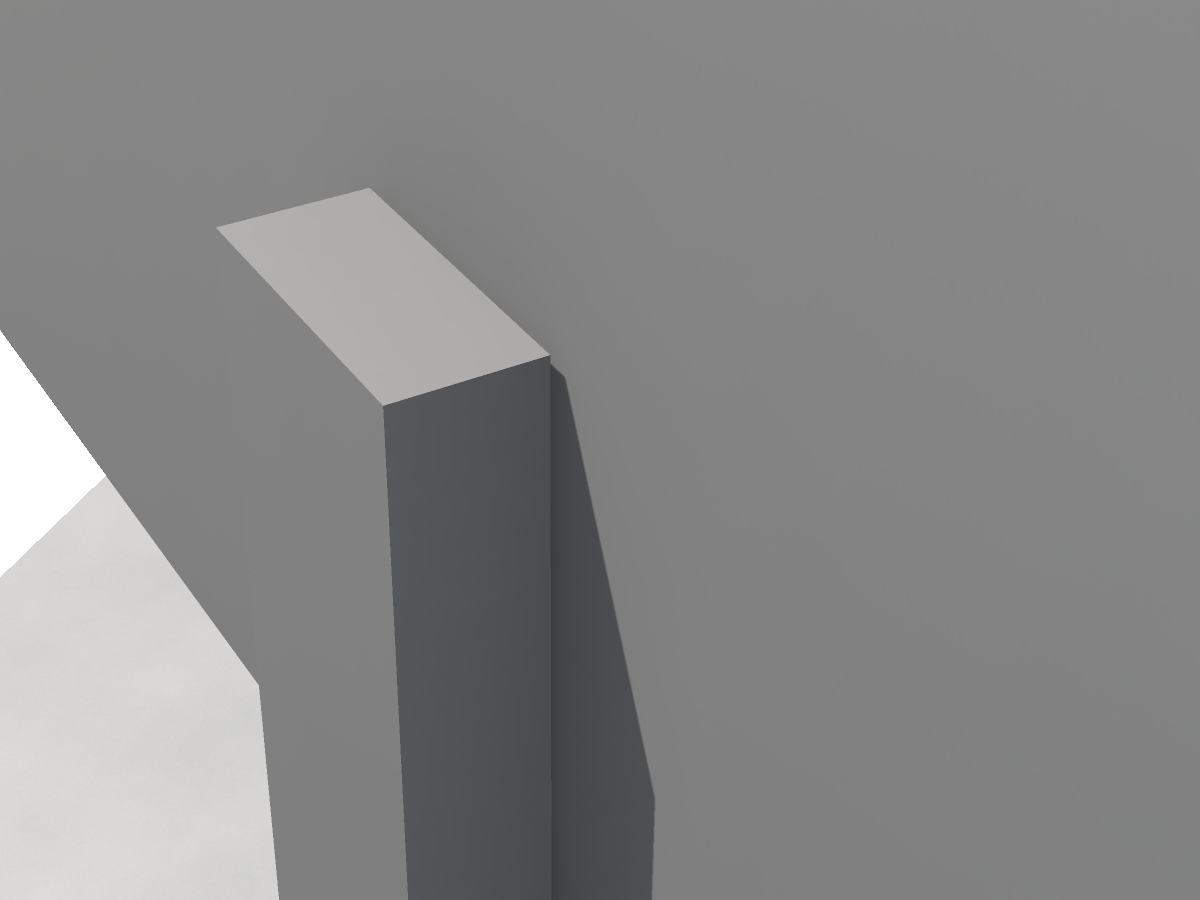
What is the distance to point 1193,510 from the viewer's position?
209 millimetres

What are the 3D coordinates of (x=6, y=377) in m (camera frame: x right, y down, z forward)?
(-0.583, -0.071, 2.291)

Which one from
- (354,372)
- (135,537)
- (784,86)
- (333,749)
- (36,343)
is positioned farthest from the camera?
(135,537)

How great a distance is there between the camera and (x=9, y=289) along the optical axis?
58.1cm

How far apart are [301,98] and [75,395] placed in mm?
203

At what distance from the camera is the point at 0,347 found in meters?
2.34

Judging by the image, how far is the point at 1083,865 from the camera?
240 millimetres

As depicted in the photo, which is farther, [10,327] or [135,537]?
[135,537]

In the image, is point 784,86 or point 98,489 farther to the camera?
point 98,489

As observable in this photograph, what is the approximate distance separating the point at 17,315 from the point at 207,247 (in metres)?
0.17

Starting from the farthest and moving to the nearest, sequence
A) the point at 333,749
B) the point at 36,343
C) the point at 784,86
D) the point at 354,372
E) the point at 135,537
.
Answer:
the point at 135,537 > the point at 36,343 > the point at 333,749 > the point at 354,372 > the point at 784,86

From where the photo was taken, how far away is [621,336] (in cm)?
29.7

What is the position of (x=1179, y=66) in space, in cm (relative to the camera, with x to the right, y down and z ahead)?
(4.8, -3.2, 19.4)

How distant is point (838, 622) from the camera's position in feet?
0.88

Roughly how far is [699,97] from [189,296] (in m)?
0.21

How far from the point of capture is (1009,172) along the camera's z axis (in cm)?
21.8

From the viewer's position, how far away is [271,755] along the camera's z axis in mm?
396

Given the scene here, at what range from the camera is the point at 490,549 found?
326mm

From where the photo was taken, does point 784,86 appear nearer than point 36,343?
Yes

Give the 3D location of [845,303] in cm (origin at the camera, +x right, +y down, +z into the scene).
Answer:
(2.6, -1.6, 24.9)

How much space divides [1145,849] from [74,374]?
37.0cm

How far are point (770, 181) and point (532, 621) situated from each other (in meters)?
0.10

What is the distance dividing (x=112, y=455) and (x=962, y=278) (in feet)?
1.13
